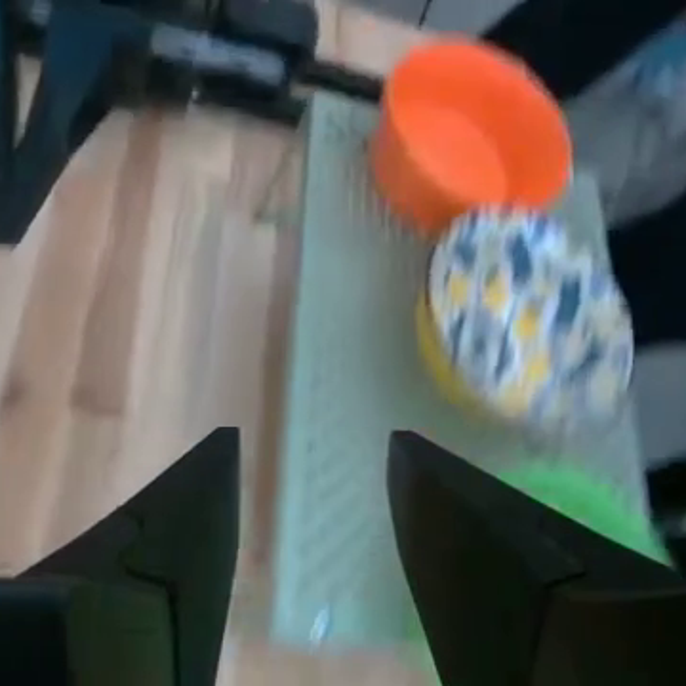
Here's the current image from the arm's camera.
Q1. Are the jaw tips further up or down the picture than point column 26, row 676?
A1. The jaw tips are further up in the picture.

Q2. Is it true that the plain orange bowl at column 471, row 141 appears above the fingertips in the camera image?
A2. Yes.

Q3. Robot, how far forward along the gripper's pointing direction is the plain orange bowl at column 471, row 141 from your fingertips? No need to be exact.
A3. 12 inches or so.

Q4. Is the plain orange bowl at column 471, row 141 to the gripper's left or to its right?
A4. Pretty sure it's right.

